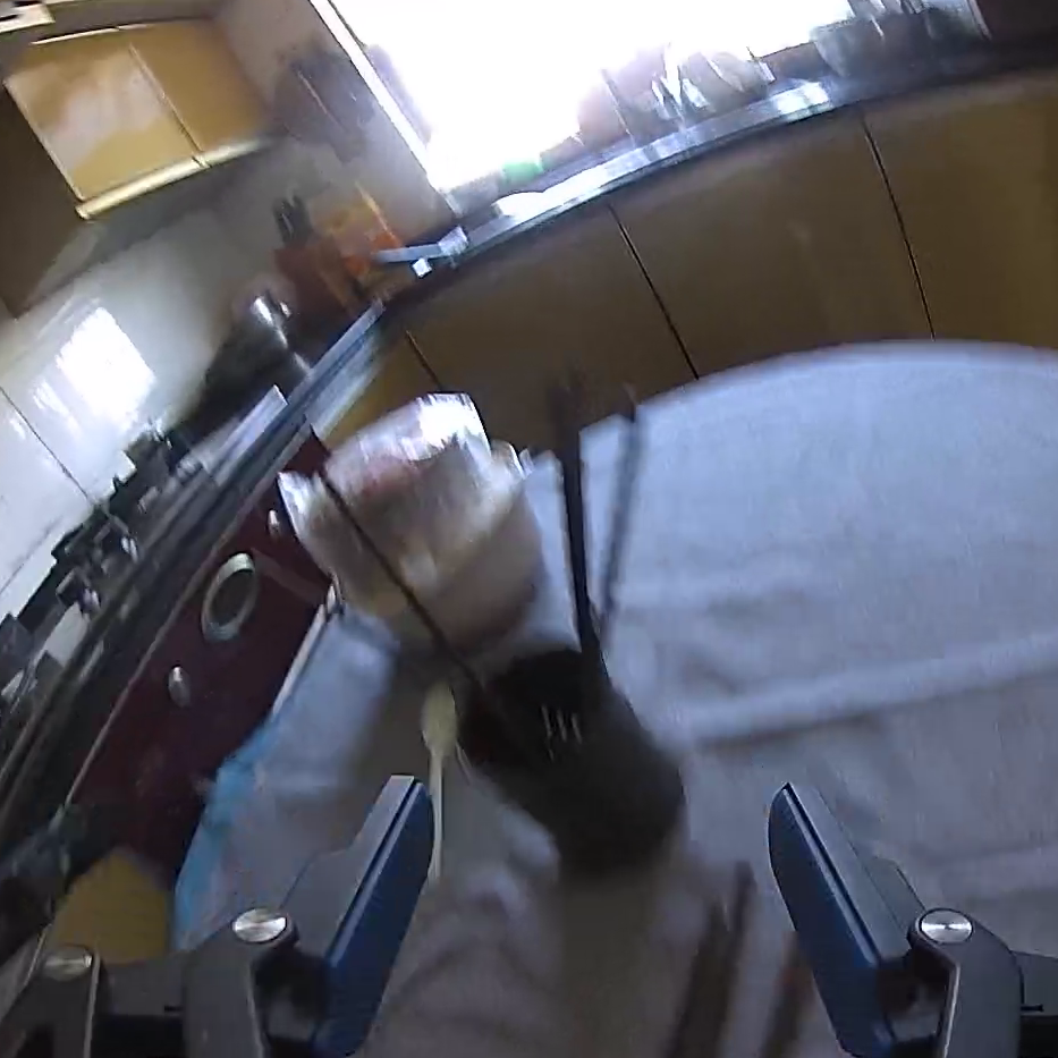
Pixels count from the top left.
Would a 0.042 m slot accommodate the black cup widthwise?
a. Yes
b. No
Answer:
b
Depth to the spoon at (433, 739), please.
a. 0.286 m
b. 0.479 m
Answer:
b
